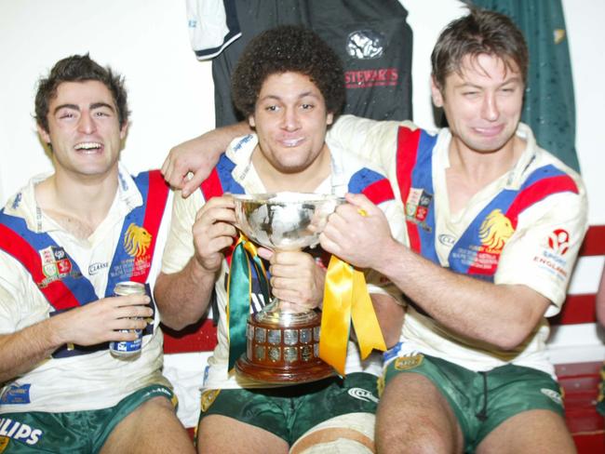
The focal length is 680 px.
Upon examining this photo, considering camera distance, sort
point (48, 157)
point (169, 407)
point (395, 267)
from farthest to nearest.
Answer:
point (48, 157) > point (169, 407) > point (395, 267)

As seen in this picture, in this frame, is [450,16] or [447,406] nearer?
[447,406]

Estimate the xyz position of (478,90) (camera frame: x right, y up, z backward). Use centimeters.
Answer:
(62, 48, -236)

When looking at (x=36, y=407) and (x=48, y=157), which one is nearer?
(x=36, y=407)

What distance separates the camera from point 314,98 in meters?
2.40

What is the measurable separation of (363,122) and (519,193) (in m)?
0.74

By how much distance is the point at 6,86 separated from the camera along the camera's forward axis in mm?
3121

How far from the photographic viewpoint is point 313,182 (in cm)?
250

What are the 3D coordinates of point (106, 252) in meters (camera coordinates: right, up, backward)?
(-0.75, -0.10, -2.58)

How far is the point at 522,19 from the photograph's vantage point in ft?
9.96

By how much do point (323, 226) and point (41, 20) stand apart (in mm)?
1898

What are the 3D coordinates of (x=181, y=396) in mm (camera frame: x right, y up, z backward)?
(-557, -785, -3131)

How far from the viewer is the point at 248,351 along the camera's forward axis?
7.09 feet

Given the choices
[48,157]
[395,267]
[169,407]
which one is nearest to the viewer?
[395,267]

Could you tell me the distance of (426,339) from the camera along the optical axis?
2.50m

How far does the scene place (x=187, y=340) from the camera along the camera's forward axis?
3.25 metres

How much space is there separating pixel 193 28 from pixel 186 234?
106 cm

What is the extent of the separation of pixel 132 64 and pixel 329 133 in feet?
3.50

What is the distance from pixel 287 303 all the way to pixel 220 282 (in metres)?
0.55

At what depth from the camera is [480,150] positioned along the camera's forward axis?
7.94 ft

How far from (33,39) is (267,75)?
4.42 feet

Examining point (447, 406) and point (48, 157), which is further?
point (48, 157)

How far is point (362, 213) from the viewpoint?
2018 mm
